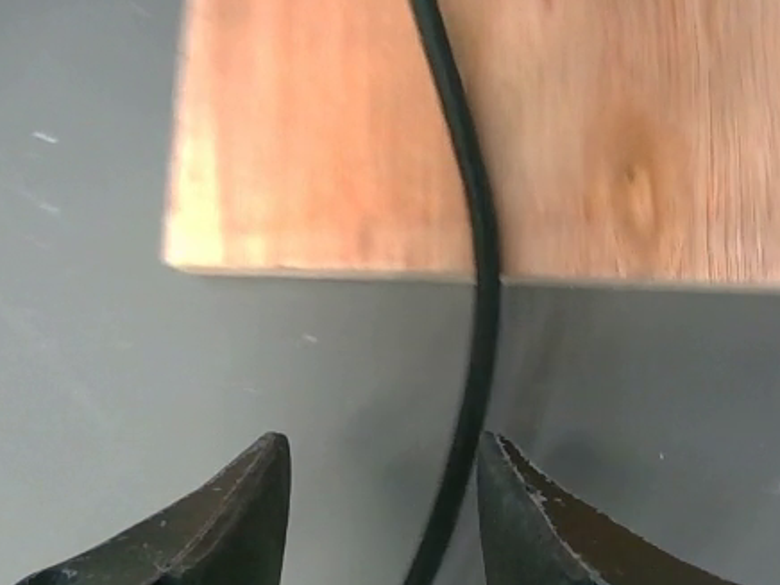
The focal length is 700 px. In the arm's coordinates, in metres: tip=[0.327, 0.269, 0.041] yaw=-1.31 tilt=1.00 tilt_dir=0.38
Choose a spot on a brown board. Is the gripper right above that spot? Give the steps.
Brown board: at (716, 101)
Where the gripper would land: (401, 450)
Gap right in the image ≈ 0.074 m
Gap up in the image ≈ 0.078 m
Image right, in the arm's axes = (cos(yaw), sin(yaw)) = (cos(-1.31), sin(-1.31)) = (0.258, -0.966)
Image up, in the arm's axes = (-sin(yaw), cos(yaw)) = (0.966, 0.258)
Move = gap right × image right + gap up × image up = 0.074 × (0.258, -0.966) + 0.078 × (0.966, 0.258) = (0.094, -0.051) m
Goal = tip + move = (0.327, 0.269) + (0.094, -0.051) = (0.421, 0.218) m
Length of the move = √(0.094² + (-0.051)²) = 0.107 m
Lined up (within 0.02 m)? 0.107 ≥ 0.02, so no
